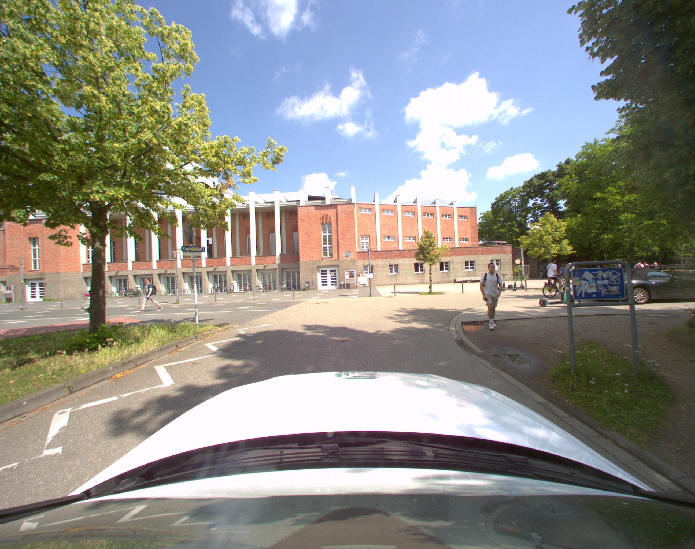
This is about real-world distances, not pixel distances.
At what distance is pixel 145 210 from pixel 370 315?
272 inches

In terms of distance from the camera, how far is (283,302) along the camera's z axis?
669 inches

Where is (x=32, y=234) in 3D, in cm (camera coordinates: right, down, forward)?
(-3541, -415, 2877)

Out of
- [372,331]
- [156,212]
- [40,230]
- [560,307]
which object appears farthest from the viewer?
[40,230]

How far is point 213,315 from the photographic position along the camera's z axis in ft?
35.6

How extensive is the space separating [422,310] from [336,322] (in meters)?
3.88

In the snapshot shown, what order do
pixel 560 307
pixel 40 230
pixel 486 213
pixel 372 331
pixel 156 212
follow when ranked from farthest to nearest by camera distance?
pixel 486 213 > pixel 40 230 > pixel 560 307 > pixel 156 212 > pixel 372 331

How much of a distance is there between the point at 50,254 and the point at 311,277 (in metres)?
29.0

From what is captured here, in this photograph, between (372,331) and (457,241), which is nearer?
(372,331)

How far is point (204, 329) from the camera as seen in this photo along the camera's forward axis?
6.82 m

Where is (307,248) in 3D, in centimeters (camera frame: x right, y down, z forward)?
(-474, -260, 2779)

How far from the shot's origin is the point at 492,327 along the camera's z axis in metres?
6.94

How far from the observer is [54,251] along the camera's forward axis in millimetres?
28594

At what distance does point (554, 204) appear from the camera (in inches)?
1497

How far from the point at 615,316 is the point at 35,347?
1417cm

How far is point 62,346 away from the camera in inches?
222

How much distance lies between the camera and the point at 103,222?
557 centimetres

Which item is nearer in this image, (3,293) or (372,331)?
(372,331)

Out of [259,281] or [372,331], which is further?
[259,281]

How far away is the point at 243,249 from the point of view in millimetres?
32600

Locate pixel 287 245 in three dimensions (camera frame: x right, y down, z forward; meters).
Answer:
(-8.13, -3.44, 32.48)

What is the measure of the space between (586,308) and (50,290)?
4561 cm

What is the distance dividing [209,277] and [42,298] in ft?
58.1
